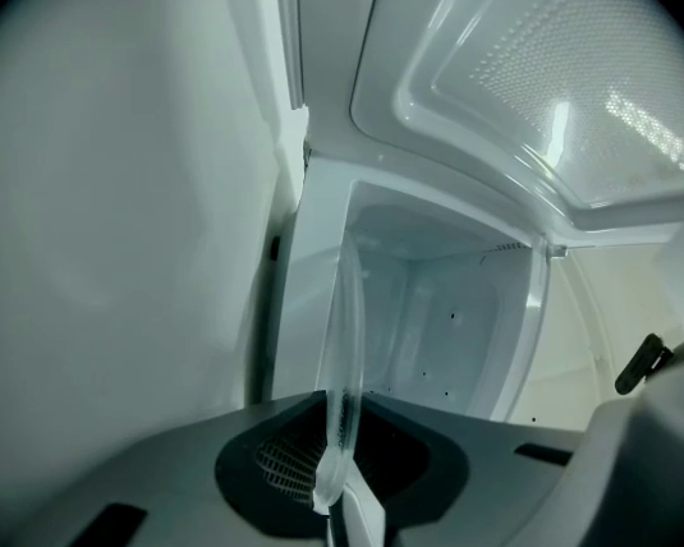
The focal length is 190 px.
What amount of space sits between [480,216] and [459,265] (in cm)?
13.7

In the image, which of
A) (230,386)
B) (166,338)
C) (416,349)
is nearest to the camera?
(166,338)

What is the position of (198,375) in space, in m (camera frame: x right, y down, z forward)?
(-0.053, 0.037, 0.055)

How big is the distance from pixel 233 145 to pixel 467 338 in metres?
0.283

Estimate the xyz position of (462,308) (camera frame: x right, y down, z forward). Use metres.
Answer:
(0.165, 0.045, 0.238)

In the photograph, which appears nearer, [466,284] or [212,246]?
[212,246]

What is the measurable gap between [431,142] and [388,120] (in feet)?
0.075

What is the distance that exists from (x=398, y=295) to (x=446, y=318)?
0.116 m

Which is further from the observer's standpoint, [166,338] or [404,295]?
[404,295]

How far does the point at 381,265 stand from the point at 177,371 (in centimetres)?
35.1

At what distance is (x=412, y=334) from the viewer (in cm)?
34.6

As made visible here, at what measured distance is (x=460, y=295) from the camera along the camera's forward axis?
242mm

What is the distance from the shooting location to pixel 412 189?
0.116 m

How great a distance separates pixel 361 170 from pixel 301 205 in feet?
0.138

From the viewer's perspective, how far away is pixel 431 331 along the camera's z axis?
11.93 inches

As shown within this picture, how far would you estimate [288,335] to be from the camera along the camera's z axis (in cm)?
9.9

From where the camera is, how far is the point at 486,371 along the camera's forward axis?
0.158 metres

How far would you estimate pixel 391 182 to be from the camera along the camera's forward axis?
114 mm

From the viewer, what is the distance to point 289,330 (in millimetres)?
99

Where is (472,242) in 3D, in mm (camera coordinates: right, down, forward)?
(136, -35, 182)

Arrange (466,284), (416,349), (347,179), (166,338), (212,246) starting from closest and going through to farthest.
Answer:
(166,338) → (212,246) → (347,179) → (466,284) → (416,349)

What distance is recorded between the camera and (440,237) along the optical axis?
20.2 centimetres

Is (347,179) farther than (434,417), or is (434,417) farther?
(347,179)
